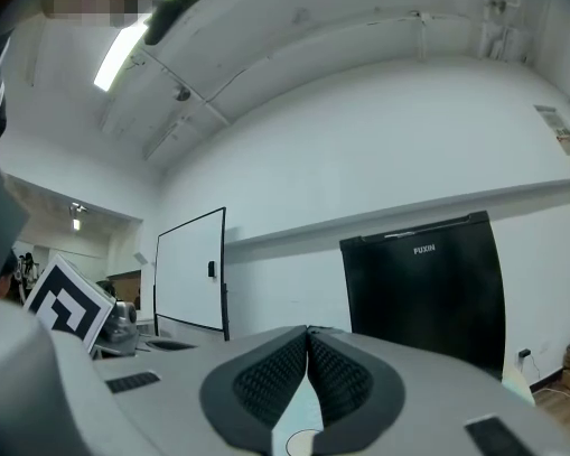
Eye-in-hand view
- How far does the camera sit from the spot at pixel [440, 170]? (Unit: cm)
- 71.9 cm.
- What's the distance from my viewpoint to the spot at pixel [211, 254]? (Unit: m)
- It's about 1.203 m away.
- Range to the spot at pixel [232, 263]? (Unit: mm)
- Depth: 1509 mm.
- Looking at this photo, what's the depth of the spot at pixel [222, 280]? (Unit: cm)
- Its depth is about 109.9 cm.
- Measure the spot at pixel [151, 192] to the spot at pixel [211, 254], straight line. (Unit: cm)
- Around 227.0 cm.
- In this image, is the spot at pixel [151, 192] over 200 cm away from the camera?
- yes
